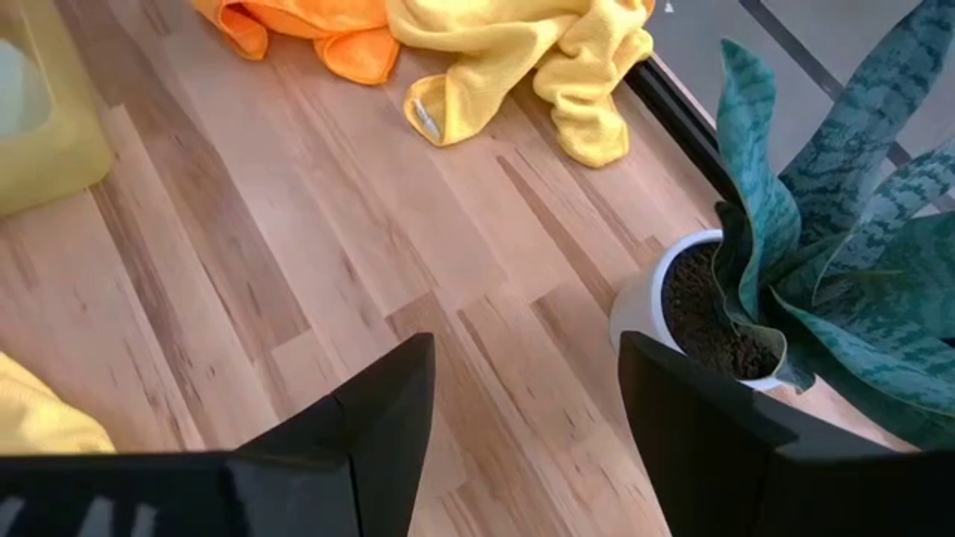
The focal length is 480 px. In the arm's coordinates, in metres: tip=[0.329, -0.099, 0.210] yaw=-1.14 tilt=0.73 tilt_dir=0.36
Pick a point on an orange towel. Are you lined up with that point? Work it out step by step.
Orange towel: at (343, 23)
Spot straight below the gripper: (482, 420)
Gap right in the picture ≈ -0.116 m
Gap up in the picture ≈ 0.308 m
Picture right, in the arm's axes = (cos(yaw), sin(yaw)) = (cos(-1.14), sin(-1.14)) = (0.418, -0.909)
Picture up, in the arm's axes = (-sin(yaw), cos(yaw)) = (0.909, 0.418)
Move = gap right * picture right + gap up * picture up = -0.116 * (0.418, -0.909) + 0.308 * (0.909, 0.418) = (0.231, 0.234) m
Target = tip + move = (0.329, -0.099) + (0.231, 0.234) = (0.560, 0.135) m
Length of the move = sqrt(0.231^2 + 0.234^2) = 0.329 m
Lined up (within 0.02 m)? 0.329 >= 0.02, so no
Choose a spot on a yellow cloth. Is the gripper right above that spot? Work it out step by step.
Yellow cloth: at (45, 427)
Spot straight below the gripper: (482, 420)
Gap right in the picture ≈ -0.248 m
Gap up in the picture ≈ -0.008 m
Picture right, in the arm's axes = (cos(yaw), sin(yaw)) = (cos(-1.14), sin(-1.14)) = (0.418, -0.909)
Picture up, in the arm's axes = (-sin(yaw), cos(yaw)) = (0.909, 0.418)
Move = gap right * picture right + gap up * picture up = -0.248 * (0.418, -0.909) + (-0.008) * (0.909, 0.418) = (-0.111, 0.222) m
Target = tip + move = (0.329, -0.099) + (-0.111, 0.222) = (0.218, 0.123) m
Length of the move = sqrt((-0.111)^2 + 0.222^2) = 0.248 m
Lined up (within 0.02 m)? 0.248 >= 0.02, so no
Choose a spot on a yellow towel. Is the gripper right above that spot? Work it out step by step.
Yellow towel: at (582, 39)
Spot straight below the gripper: (482, 420)
Gap right in the picture ≈ 0.072 m
Gap up in the picture ≈ 0.272 m
Picture right, in the arm's axes = (cos(yaw), sin(yaw)) = (cos(-1.14), sin(-1.14)) = (0.418, -0.909)
Picture up, in the arm's axes = (-sin(yaw), cos(yaw)) = (0.909, 0.418)
Move = gap right * picture right + gap up * picture up = 0.072 * (0.418, -0.909) + 0.272 * (0.909, 0.418) = (0.277, 0.048) m
Target = tip + move = (0.329, -0.099) + (0.277, 0.048) = (0.606, -0.051) m
Length of the move = sqrt(0.277^2 + 0.048^2) = 0.281 m
Lined up (within 0.02 m)? 0.281 >= 0.02, so no
